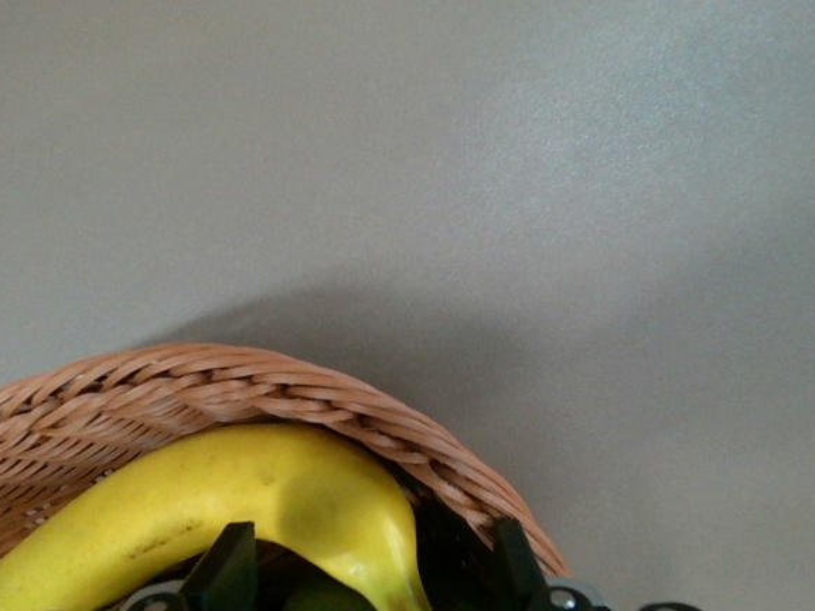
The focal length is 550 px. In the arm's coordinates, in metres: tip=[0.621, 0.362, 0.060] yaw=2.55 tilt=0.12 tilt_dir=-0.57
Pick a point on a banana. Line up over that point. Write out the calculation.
Banana: at (314, 495)
Where the gripper would land: (372, 540)
Offset right in the image ≈ -0.016 m
Offset up in the image ≈ 0.015 m
Image right, in the arm's axes = (cos(yaw), sin(yaw)) = (cos(2.55), sin(2.55)) = (-0.830, 0.558)
Image up, in the arm's axes = (-sin(yaw), cos(yaw)) = (-0.558, -0.830)
Move = offset right × image right + offset up × image up = -0.016 × (-0.830, 0.558) + 0.015 × (-0.558, -0.830) = (0.005, -0.021) m
Target = tip + move = (0.621, 0.362) + (0.005, -0.021) = (0.626, 0.341) m
Distance to move = √(0.005² + (-0.021)²) = 0.022 m
Lined up already (within 0.02 m)? 0.022 ≥ 0.02, so no
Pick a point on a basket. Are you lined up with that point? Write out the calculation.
Basket: at (51, 432)
Where the gripper would land: (372, 540)
Offset right in the image ≈ -0.100 m
Offset up in the image ≈ 0.032 m
Image right, in the arm's axes = (cos(yaw), sin(yaw)) = (cos(2.55), sin(2.55)) = (-0.830, 0.558)
Image up, in the arm's axes = (-sin(yaw), cos(yaw)) = (-0.558, -0.830)
Move = offset right × image right + offset up × image up = -0.100 × (-0.830, 0.558) + 0.032 × (-0.558, -0.830) = (0.065, -0.082) m
Target = tip + move = (0.621, 0.362) + (0.065, -0.082) = (0.686, 0.280) m
Distance to move = √(0.065² + (-0.082)²) = 0.105 m
Lined up (within 0.02 m)? 0.105 ≥ 0.02, so no
